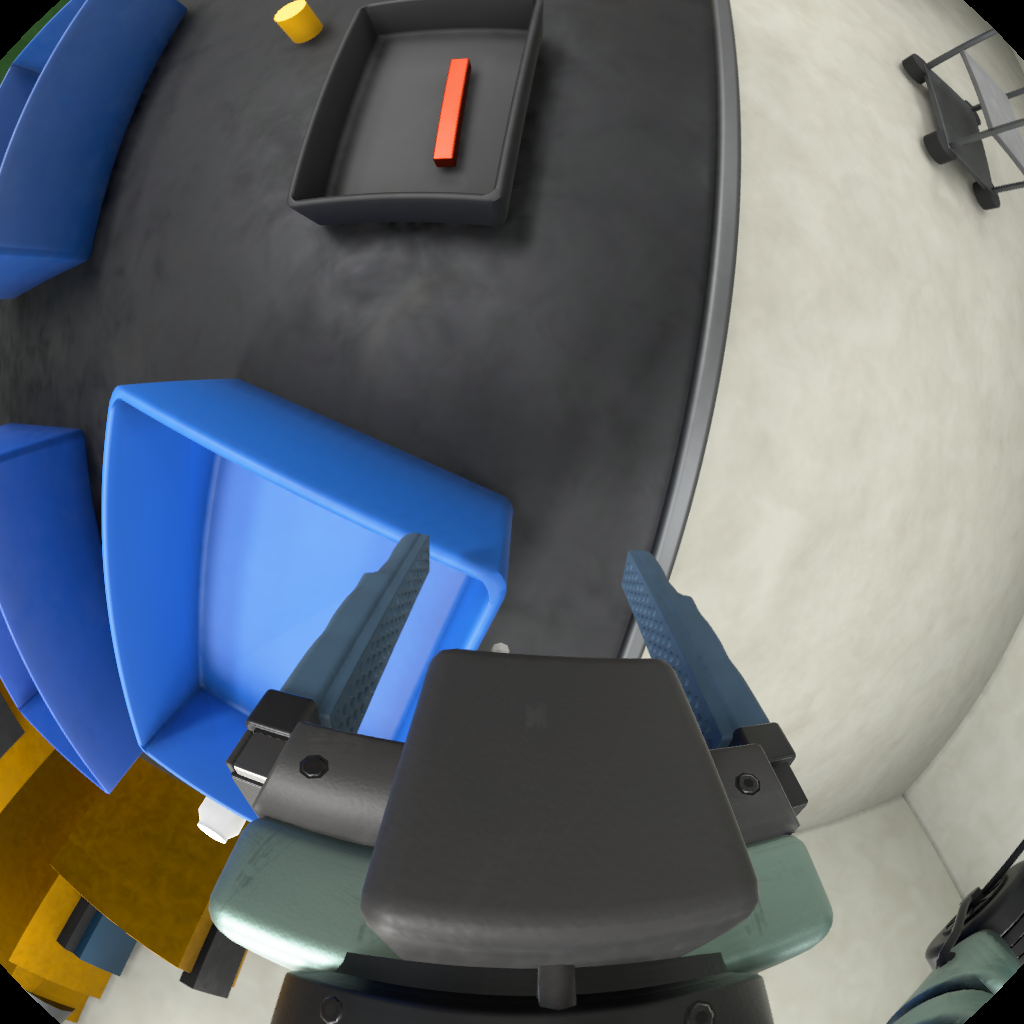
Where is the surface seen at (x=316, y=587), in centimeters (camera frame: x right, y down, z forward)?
(-20.4, 7.9, 39.2)

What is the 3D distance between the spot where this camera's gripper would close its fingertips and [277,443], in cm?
18.4

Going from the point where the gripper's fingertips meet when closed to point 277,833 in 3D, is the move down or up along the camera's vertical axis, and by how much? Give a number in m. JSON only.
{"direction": "down", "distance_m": 0.022}

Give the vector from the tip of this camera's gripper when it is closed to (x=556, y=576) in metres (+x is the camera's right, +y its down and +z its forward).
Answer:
(0.036, 0.042, 0.224)

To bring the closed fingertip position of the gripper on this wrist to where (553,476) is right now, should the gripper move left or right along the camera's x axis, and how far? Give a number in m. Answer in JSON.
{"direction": "right", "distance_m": 0.030}

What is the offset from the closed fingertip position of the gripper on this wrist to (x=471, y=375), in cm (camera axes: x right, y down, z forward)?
(-4.1, -13.6, 16.7)

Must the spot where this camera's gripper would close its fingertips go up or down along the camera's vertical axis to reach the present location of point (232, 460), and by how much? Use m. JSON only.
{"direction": "up", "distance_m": 0.050}

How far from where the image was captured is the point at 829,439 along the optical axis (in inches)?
44.59

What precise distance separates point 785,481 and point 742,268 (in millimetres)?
719

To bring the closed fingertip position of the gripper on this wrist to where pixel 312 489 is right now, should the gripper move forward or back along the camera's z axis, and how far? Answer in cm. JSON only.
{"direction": "forward", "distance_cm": 3.8}

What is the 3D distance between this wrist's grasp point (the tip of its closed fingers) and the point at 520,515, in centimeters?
20.6

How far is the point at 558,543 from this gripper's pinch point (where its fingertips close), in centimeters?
21.6

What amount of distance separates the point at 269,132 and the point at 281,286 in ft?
0.660

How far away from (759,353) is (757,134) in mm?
837

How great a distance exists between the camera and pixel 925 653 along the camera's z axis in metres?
1.444

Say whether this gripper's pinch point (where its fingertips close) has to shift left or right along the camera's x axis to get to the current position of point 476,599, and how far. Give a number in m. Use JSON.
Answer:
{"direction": "left", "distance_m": 0.029}

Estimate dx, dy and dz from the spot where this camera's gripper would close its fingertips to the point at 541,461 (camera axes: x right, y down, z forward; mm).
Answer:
(19, -64, 189)

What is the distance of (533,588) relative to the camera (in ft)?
1.302

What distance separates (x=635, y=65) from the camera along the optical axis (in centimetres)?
21.7

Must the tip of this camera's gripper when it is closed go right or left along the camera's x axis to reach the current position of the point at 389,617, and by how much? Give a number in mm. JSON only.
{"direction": "left", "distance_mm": 42}
